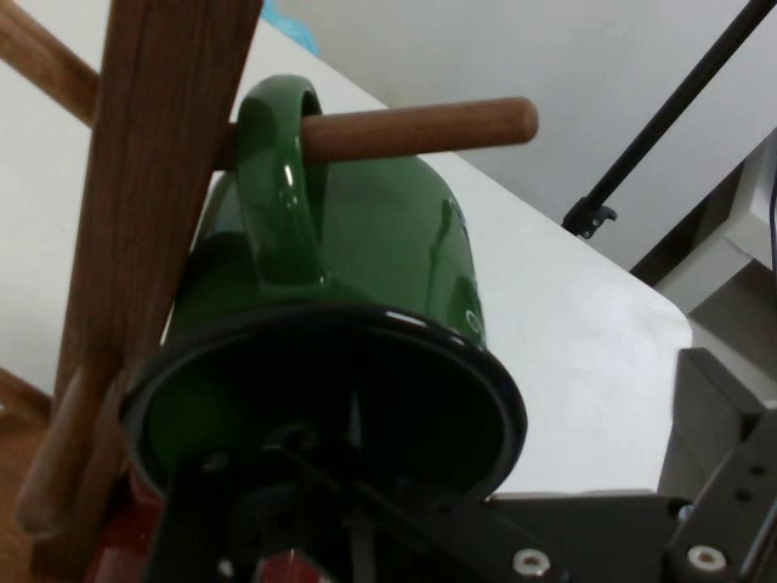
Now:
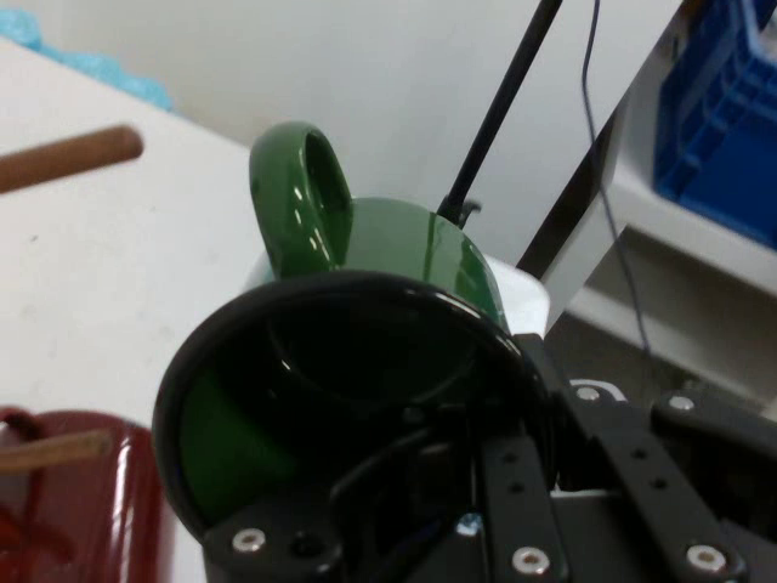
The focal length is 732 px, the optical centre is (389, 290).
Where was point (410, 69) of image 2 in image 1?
[557, 57]
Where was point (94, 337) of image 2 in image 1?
hidden
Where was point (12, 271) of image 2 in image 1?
hidden
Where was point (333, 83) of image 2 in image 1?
[471, 57]
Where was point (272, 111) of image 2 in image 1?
[400, 75]
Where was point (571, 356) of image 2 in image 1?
hidden
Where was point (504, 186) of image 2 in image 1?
[628, 196]
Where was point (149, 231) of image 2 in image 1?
hidden
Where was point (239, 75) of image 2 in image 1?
[375, 33]
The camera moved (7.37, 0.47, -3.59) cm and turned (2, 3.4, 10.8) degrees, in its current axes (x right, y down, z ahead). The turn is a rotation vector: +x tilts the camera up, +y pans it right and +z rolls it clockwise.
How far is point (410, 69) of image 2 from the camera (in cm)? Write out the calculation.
In image 1: (557, 57)
Lens distortion: small
With the camera's turn undone = (557, 57) rotated by (-2, -3.4, -10.8) degrees = (467, 64)
Shift in x = 467 - 410 = 57 px
Pixels from centre = 467 - 389 = 78 px
Depth = (focal length * move right - pixels from centre * move ahead) / shift = (732 * 7.37 - 78 * (-3.59)) / 57 = (5394.84 - (-280.02)) / 57 = 5674.86 / 57 = 99.6 cm
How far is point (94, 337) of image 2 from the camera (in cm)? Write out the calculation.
In image 1: hidden, so can't triangulate
Depth ~ 47.6 cm
